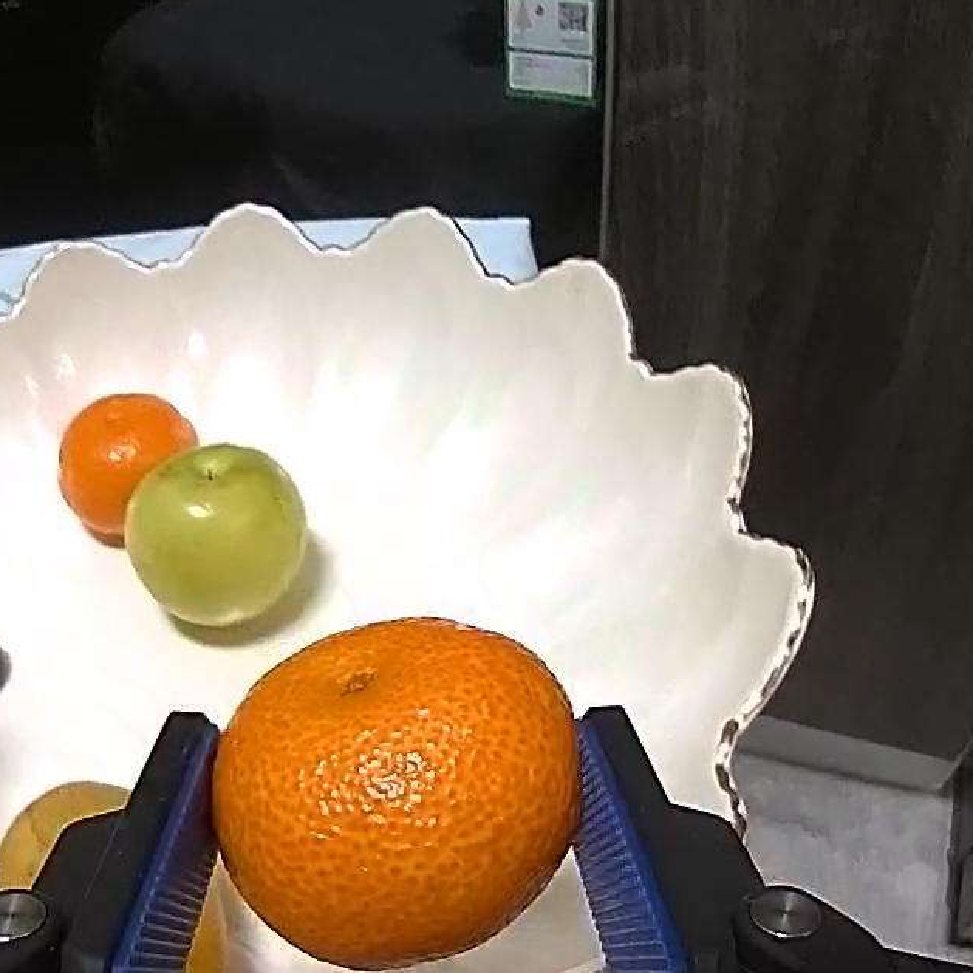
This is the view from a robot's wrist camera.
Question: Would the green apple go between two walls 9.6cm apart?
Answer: Yes

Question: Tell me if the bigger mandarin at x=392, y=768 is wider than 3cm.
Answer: Yes

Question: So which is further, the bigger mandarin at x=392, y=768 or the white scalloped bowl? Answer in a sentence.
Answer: Measured from the camera, the farther of the bigger mandarin at x=392, y=768 and the white scalloped bowl is the white scalloped bowl.

